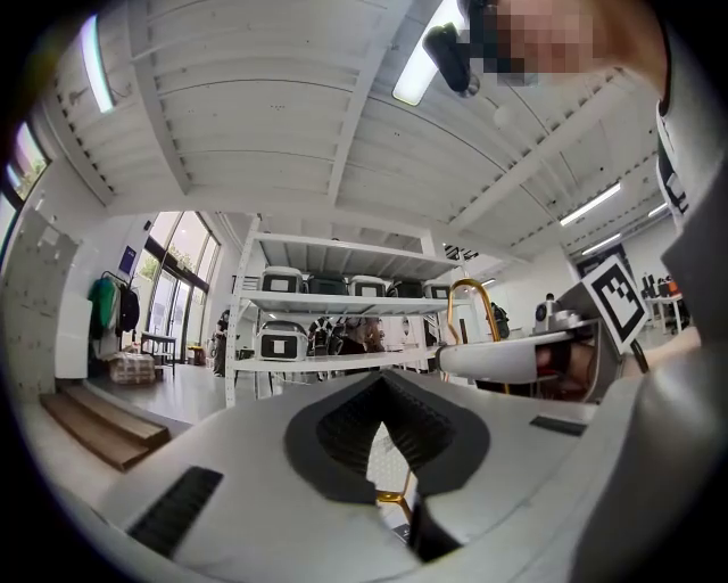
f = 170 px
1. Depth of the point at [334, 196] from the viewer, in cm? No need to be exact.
about 175cm
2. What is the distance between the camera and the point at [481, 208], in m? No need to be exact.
about 1.99m
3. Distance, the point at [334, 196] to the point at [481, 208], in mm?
about 1934mm
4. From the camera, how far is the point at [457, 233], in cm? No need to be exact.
about 259cm
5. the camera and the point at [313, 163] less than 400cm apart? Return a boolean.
true
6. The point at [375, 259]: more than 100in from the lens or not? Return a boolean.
false
